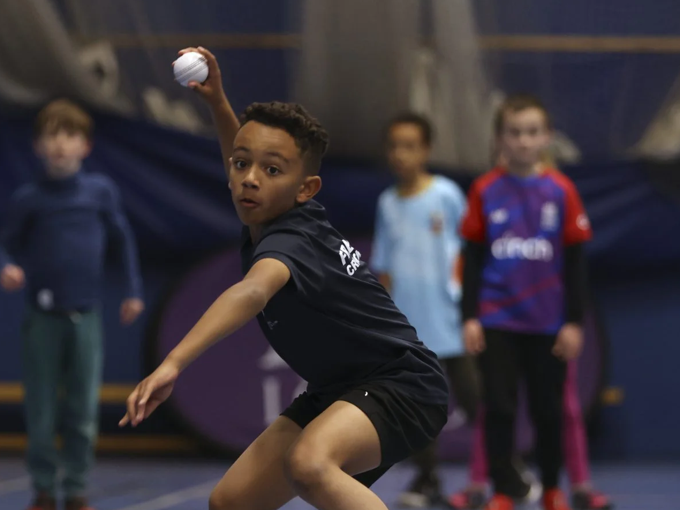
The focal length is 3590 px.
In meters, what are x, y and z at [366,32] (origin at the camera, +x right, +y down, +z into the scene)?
(0.12, -1.02, 16.47)

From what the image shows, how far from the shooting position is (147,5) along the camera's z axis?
17.2 metres

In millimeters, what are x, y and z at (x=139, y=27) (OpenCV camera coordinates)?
(-965, -1094, 17264)

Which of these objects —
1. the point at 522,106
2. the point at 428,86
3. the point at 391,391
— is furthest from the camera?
the point at 428,86

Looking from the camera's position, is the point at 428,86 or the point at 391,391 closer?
the point at 391,391

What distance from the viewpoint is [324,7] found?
1648 centimetres

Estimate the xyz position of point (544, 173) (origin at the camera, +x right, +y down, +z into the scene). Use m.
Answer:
(0.74, -0.30, 12.98)

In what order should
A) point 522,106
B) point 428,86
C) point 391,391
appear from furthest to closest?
point 428,86, point 522,106, point 391,391

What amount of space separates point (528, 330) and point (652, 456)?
680cm

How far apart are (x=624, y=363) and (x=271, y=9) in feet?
9.71

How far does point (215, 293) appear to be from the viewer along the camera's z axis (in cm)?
1894

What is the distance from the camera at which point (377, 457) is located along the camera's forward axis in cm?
673

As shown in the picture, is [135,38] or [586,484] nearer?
[586,484]

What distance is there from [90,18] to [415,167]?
3.47 m

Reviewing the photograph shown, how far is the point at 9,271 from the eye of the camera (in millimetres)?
12716

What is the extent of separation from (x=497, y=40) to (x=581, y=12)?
427 millimetres

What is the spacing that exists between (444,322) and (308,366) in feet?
23.9

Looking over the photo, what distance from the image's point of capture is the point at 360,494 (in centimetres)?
661

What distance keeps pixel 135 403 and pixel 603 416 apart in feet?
44.5

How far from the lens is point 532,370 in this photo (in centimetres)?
1244

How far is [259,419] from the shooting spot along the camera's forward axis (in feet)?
60.7

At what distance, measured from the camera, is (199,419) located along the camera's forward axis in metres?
18.6

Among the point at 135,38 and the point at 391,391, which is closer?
the point at 391,391
